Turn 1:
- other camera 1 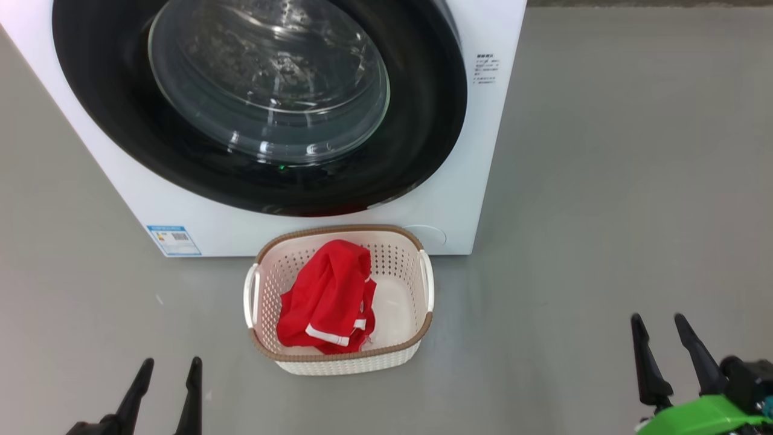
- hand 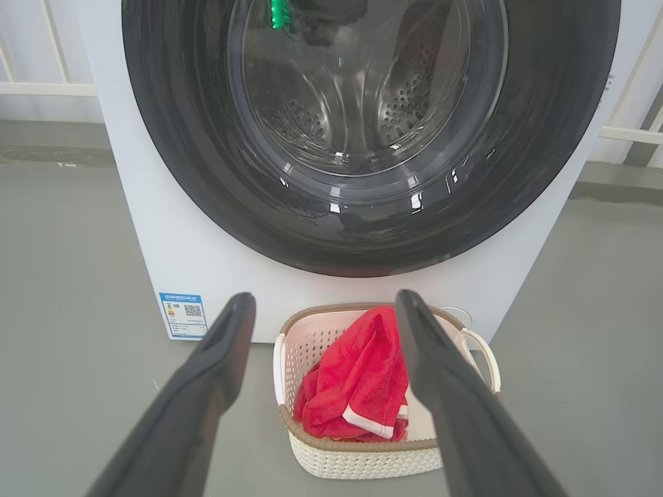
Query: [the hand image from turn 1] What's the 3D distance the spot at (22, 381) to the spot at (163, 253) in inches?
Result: 12.0 inches.
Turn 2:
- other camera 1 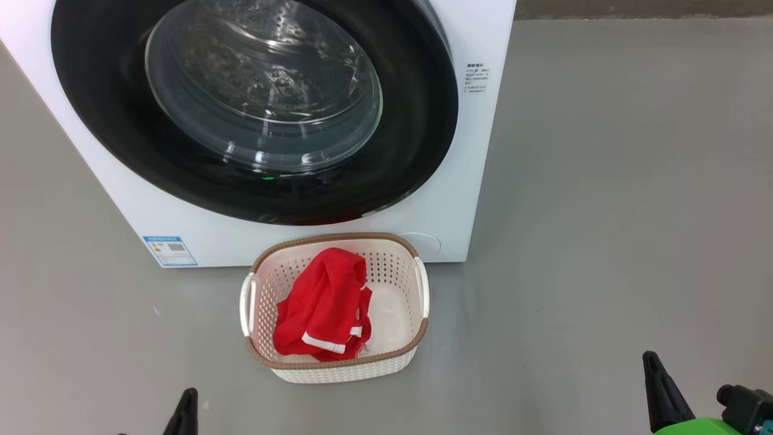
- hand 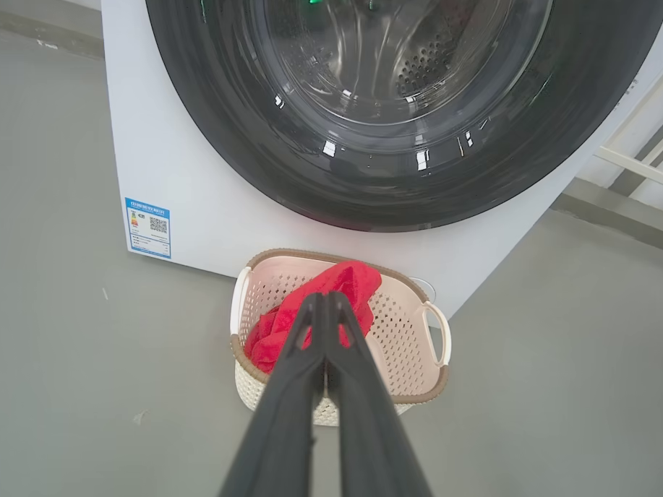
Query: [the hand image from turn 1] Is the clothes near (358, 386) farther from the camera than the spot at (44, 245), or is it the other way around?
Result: The spot at (44, 245).
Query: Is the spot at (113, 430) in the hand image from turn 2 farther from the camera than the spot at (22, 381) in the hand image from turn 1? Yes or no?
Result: No.
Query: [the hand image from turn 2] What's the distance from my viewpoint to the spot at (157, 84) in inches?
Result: 17.0 inches.
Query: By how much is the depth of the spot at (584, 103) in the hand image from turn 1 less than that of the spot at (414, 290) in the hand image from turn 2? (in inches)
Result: 8.6 inches.
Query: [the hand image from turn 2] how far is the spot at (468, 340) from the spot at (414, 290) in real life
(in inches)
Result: 10.2 inches.
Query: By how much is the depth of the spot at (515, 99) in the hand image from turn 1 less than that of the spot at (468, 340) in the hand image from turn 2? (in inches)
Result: 13.1 inches.
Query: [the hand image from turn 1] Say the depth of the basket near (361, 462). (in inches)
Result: 17.7 inches.
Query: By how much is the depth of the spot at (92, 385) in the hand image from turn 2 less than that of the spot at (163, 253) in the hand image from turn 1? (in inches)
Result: 4.2 inches.
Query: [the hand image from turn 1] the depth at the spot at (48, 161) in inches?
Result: 41.1 inches.
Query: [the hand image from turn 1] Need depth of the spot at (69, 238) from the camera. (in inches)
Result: 31.5 inches.
